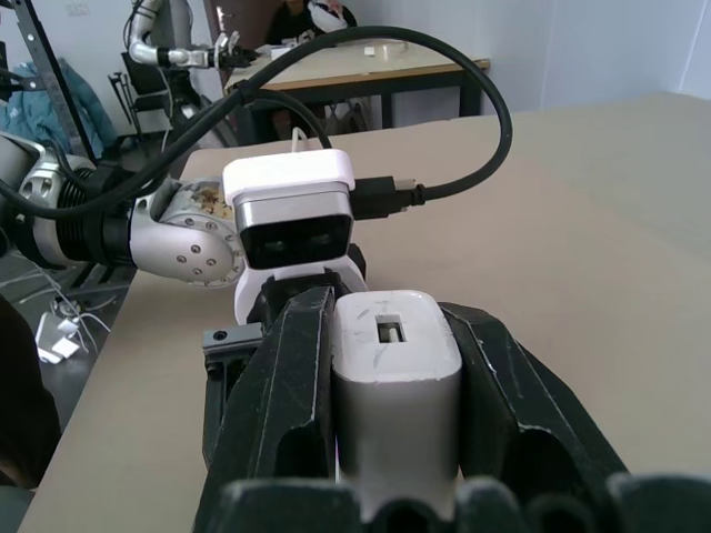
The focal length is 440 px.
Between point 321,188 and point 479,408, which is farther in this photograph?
point 321,188

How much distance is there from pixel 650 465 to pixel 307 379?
0.619 ft

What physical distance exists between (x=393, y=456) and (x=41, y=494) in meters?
0.19

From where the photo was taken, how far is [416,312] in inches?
3.45

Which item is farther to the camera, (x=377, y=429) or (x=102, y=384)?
(x=102, y=384)

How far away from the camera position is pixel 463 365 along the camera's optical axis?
7.5cm

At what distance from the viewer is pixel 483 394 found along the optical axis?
0.07m

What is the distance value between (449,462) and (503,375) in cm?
2.1

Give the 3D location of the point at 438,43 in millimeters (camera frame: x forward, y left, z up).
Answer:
(214, -44, 109)

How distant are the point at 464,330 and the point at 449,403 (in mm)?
14

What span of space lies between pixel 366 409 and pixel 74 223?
0.809 feet

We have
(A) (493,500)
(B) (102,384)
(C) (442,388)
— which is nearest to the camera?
(A) (493,500)

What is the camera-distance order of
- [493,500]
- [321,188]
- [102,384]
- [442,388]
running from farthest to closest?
1. [102,384]
2. [321,188]
3. [442,388]
4. [493,500]

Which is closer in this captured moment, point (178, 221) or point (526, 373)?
point (526, 373)

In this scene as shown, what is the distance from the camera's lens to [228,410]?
0.06m

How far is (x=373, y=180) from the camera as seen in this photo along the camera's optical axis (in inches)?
7.35

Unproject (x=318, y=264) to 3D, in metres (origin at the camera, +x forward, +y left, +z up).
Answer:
(0.204, 0.014, 0.000)

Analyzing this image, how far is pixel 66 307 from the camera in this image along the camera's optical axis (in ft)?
4.54

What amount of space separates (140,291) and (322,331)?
293 mm

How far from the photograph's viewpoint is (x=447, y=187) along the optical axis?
19.8 centimetres

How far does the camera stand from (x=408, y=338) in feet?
0.26

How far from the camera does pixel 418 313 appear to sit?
3.43 inches

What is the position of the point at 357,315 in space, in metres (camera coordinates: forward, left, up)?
(0.087, -0.002, -0.010)
